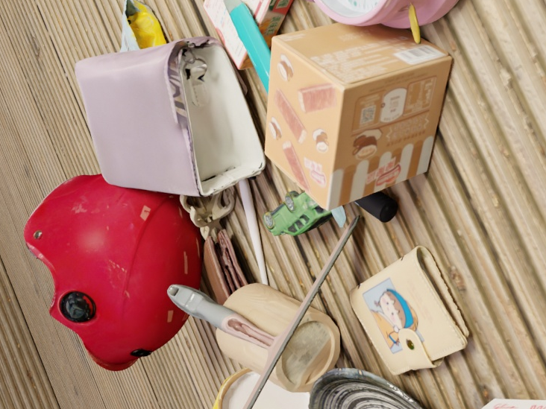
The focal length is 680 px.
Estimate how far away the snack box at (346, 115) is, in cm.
46.4
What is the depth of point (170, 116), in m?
0.645
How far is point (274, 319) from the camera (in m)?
0.647
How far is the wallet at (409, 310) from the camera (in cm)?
54.9
